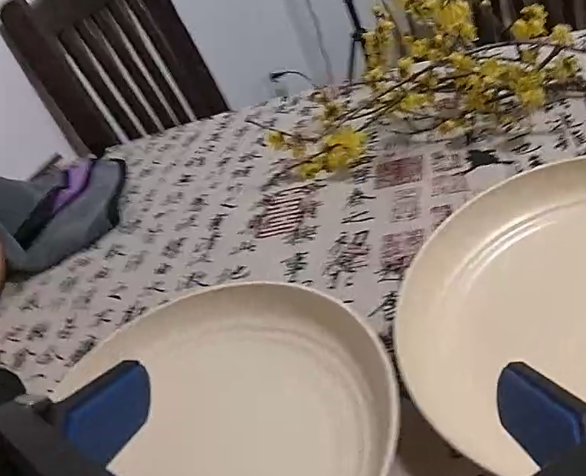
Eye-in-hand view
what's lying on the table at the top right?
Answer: branches with yellow flowers
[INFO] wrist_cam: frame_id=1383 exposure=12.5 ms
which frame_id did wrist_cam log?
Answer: The logged frame_id is 1383.
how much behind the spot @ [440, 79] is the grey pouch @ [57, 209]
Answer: About 137 mm.
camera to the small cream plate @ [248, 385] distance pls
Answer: About 295 mm.
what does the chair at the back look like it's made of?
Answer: dark wood
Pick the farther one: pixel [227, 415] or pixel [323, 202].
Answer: Pixel [323, 202].
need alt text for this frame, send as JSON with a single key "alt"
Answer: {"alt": "Wrist camera view of two cream plates and yellow flowering branches on a table covered in calligraphy-print cloth"}
